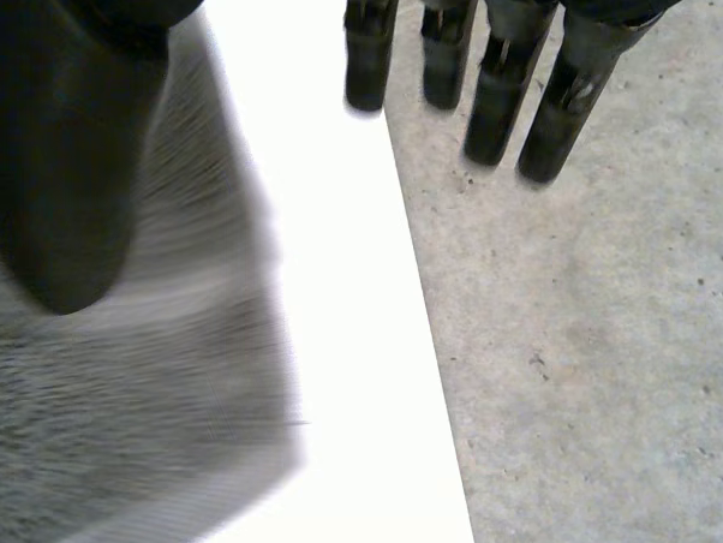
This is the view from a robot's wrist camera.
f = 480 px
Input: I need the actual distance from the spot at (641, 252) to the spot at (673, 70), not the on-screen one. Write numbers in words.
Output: one hundred seventy-one millimetres
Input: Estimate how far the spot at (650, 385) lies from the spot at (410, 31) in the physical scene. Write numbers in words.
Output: four hundred forty-five millimetres
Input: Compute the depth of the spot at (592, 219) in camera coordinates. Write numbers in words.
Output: four hundred sixty-seven millimetres
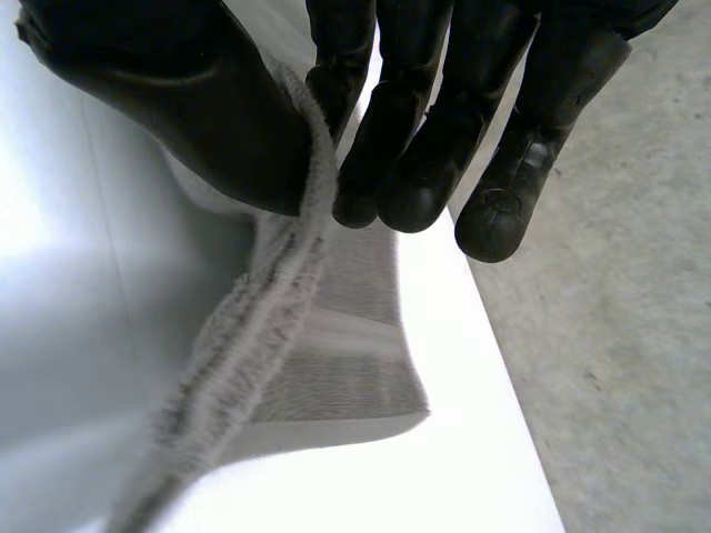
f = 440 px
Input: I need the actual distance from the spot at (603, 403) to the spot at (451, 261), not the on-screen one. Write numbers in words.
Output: two hundred seventy-eight millimetres
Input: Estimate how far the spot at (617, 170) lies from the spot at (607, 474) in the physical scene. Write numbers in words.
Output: four hundred six millimetres
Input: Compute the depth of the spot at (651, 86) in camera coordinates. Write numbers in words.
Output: five hundred forty-three millimetres
